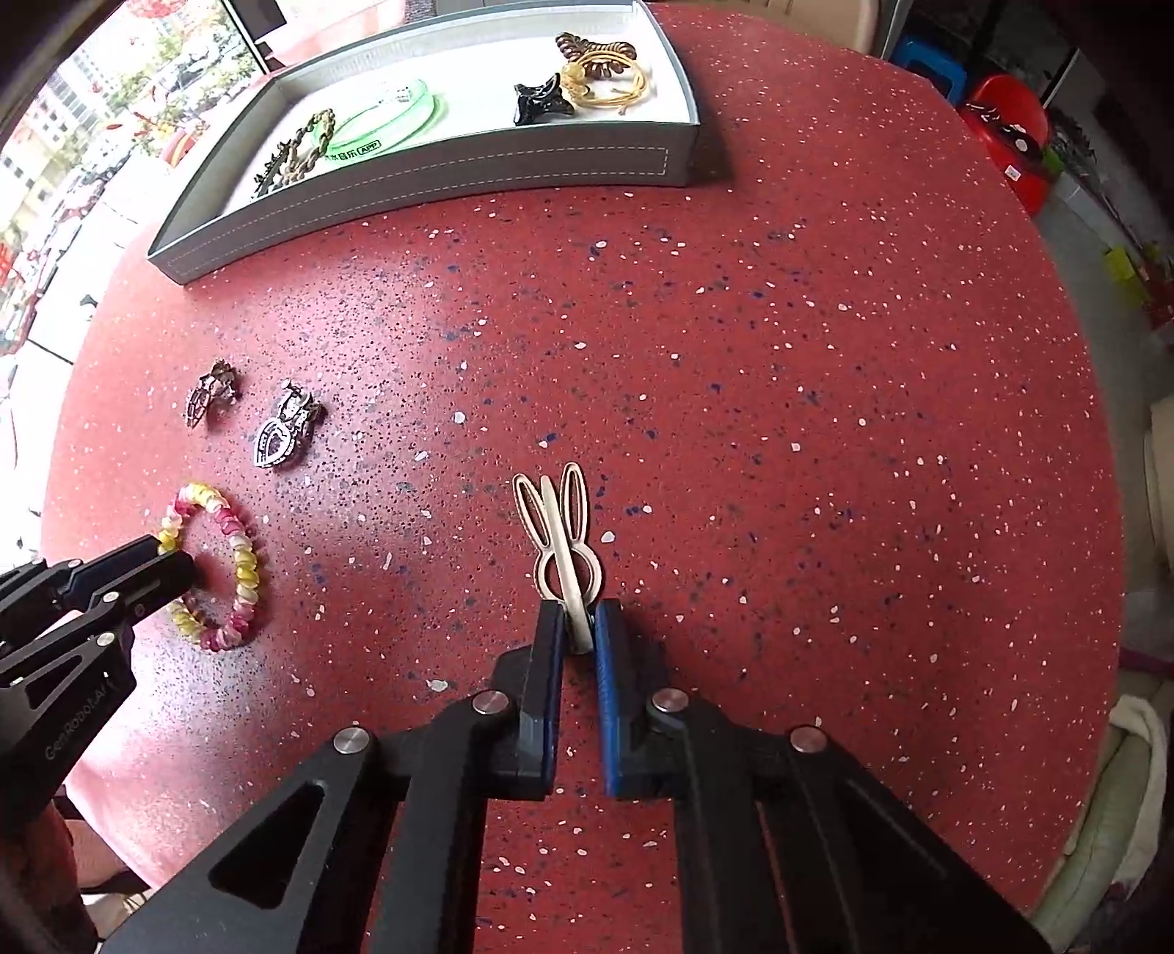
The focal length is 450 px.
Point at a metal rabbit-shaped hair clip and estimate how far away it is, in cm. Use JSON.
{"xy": [560, 531], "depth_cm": 13.4}
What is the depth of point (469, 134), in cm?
12.5
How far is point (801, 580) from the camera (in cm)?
12.8
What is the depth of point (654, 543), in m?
0.133
